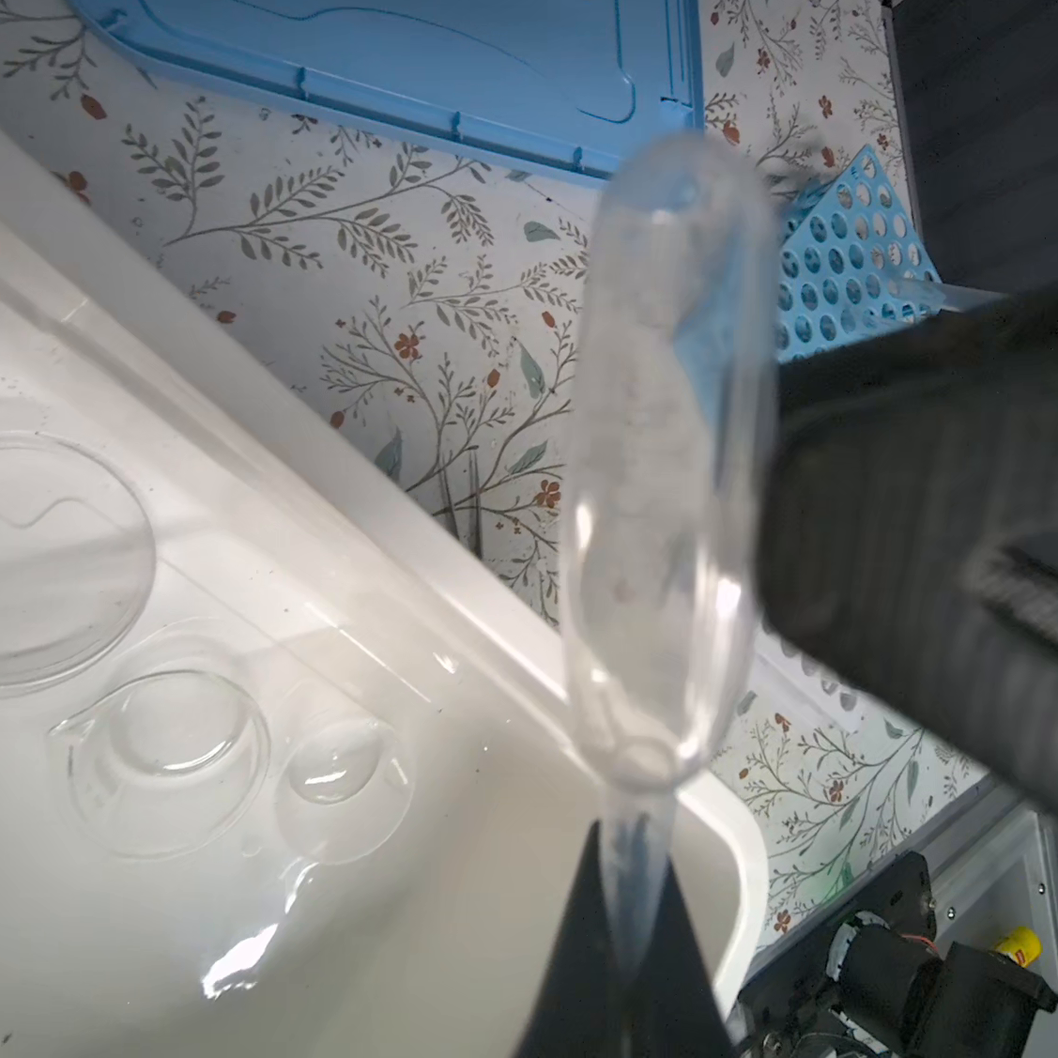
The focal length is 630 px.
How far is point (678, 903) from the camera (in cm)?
7.7
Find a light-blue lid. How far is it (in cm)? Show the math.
Pixel: (403, 19)
Opposite edges: (124, 56), (702, 56)
Apparent span = 702 - 124 = 578 px
Actual span: about 32.9 cm
Distance = focal length * actual span / apparent span = 630 * 32.9 / 578 = 35.9 cm
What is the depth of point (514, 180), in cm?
36.8
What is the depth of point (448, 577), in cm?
16.0
